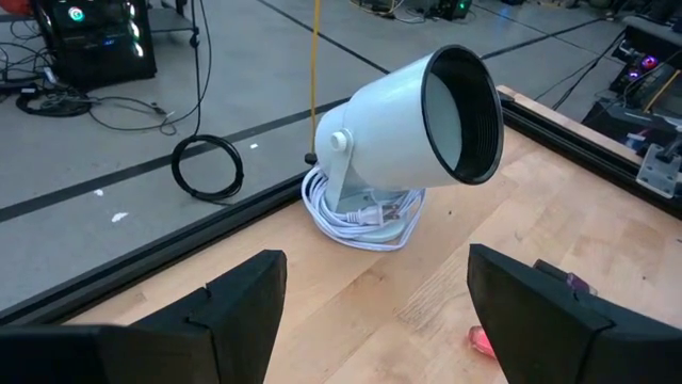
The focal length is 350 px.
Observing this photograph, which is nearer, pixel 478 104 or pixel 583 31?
pixel 478 104

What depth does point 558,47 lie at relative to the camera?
4.266m

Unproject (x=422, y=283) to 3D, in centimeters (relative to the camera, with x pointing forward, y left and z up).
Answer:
(34.0, -7.7, -8.6)

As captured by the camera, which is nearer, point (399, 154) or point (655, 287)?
point (399, 154)

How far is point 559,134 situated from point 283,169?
1.274m

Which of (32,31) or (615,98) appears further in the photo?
(615,98)

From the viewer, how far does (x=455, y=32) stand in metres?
3.937

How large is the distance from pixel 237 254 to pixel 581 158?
0.567 metres

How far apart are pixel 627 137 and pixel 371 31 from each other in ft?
7.657

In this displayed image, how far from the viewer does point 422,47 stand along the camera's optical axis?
131.66 inches

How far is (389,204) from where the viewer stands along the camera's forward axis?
346 mm

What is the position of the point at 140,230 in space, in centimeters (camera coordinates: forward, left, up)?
(128.7, 76.4, -13.3)

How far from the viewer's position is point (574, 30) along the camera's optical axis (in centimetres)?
491.1

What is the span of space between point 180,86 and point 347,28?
192.6 cm

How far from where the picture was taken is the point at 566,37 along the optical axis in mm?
4599

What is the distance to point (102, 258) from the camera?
1177 millimetres

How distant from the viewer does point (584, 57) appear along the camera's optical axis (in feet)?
13.643

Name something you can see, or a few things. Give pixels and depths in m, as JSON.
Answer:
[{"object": "white spotlight", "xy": [415, 127], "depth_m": 0.243}]
